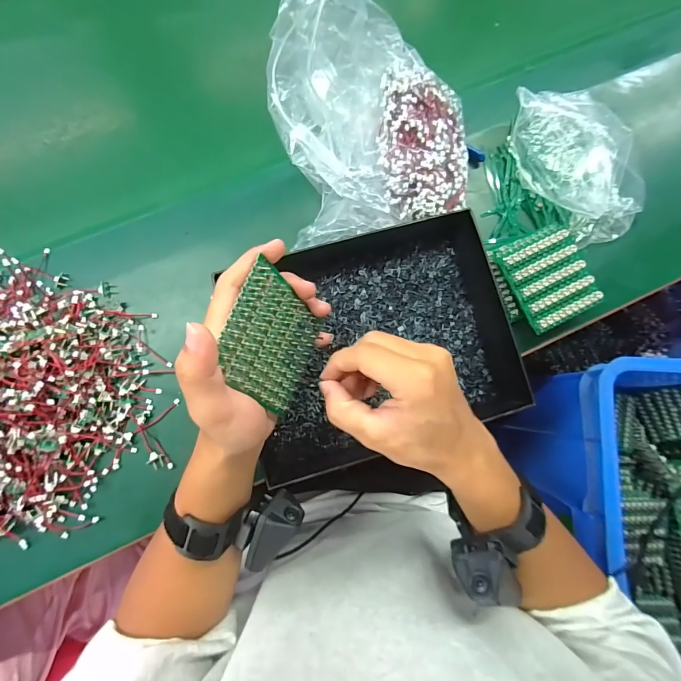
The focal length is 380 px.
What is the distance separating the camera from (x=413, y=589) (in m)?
0.308

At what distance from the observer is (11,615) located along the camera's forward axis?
1.863 ft

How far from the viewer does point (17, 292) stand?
36.1cm

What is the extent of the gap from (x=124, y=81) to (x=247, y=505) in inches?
23.23

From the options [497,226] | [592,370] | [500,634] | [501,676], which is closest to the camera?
[501,676]

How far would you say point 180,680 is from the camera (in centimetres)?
27.1

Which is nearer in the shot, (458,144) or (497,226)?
(458,144)

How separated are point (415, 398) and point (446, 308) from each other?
0.577ft

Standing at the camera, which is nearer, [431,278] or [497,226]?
[431,278]

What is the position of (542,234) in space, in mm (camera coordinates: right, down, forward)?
(210, -110, 396)

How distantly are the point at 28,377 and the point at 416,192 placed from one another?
380 mm

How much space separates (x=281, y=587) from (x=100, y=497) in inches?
7.56

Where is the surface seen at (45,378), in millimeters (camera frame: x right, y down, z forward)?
(-260, 33, 336)

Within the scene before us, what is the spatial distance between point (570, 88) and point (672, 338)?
2.246 ft

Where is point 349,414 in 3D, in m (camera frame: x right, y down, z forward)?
(0.006, 0.049, 0.248)

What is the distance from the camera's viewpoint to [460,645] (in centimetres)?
24.9

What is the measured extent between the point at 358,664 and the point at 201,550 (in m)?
0.128

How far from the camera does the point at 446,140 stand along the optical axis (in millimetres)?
364

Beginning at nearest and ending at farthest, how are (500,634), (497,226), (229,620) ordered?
(500,634)
(229,620)
(497,226)

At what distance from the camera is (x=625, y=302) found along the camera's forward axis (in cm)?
42.1

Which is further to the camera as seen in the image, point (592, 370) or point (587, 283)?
point (592, 370)

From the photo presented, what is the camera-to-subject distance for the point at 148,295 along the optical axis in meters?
0.391

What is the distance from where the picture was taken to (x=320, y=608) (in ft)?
1.008
